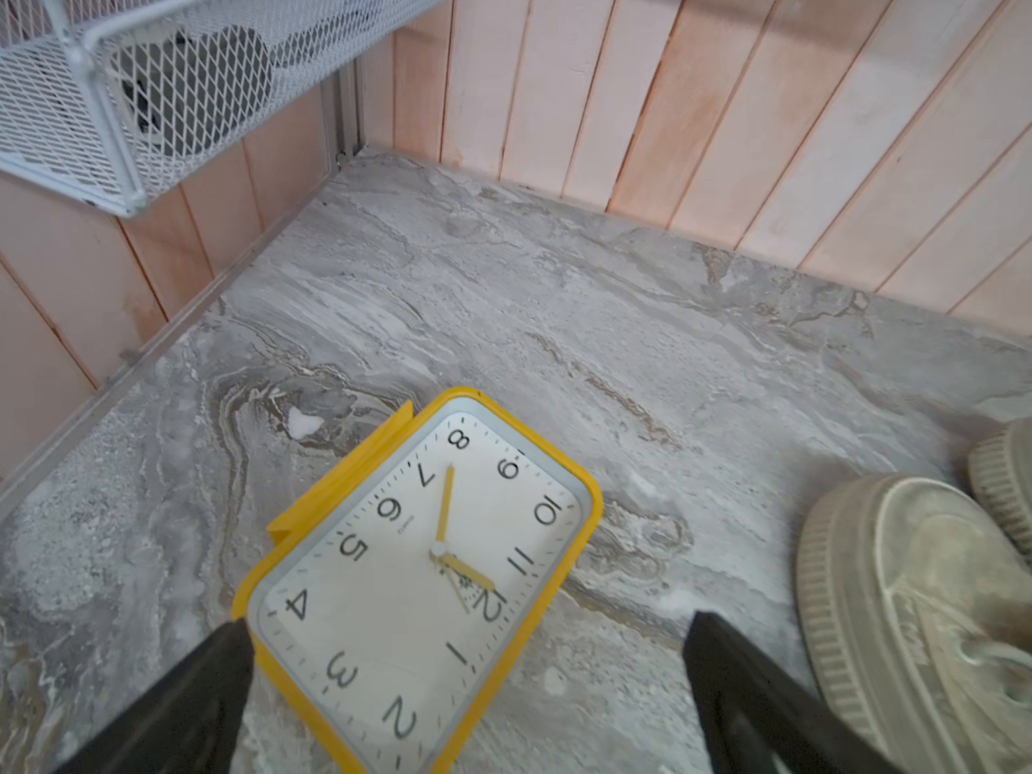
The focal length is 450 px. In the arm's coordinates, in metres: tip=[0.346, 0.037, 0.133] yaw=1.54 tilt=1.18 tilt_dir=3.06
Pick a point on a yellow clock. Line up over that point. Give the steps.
Yellow clock: pixel (398, 596)
Where the gripper would land: (439, 702)
Offset right in the picture ≈ -0.018 m
Offset up in the picture ≈ 0.034 m
Picture right, in the arm's axes = (cos(yaw), sin(yaw)) = (cos(1.54), sin(1.54)) = (0.031, 1.000)
Picture up, in the arm's axes = (-sin(yaw), cos(yaw)) = (-1.000, 0.031)
Move = offset right × picture right + offset up × picture up = -0.018 × (0.031, 1.000) + 0.034 × (-1.000, 0.031) = (-0.035, -0.017) m
New position = tip + move = (0.346, 0.037) + (-0.035, -0.017) = (0.311, 0.020) m
Length of the move = √((-0.035)² + (-0.017)²) = 0.039 m
Lined up before moving (within 0.02 m)? 0.039 ≥ 0.02, so no
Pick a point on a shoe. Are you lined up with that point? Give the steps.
Shoe: pixel (954, 668)
Where the gripper would land: (439, 702)
Offset right in the picture ≈ 0.203 m
Offset up in the picture ≈ 0.011 m
Picture right, in the arm's axes = (cos(yaw), sin(yaw)) = (cos(1.54), sin(1.54)) = (0.031, 1.000)
Picture up, in the arm's axes = (-sin(yaw), cos(yaw)) = (-1.000, 0.031)
Move = offset right × picture right + offset up × picture up = 0.203 × (0.031, 1.000) + 0.011 × (-1.000, 0.031) = (-0.005, 0.203) m
New position = tip + move = (0.346, 0.037) + (-0.005, 0.203) = (0.341, 0.240) m
Length of the move = √((-0.005)² + 0.203²) = 0.203 m
Lined up (within 0.02 m)? 0.203 ≥ 0.02, so no
